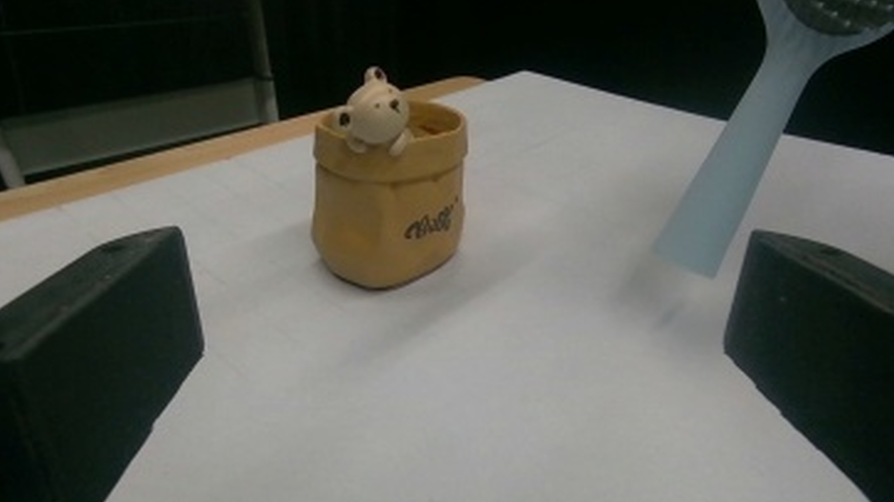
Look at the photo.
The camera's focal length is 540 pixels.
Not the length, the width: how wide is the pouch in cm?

Around 7.3 cm.

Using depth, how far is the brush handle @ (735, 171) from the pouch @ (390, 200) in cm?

Around 15.5 cm.

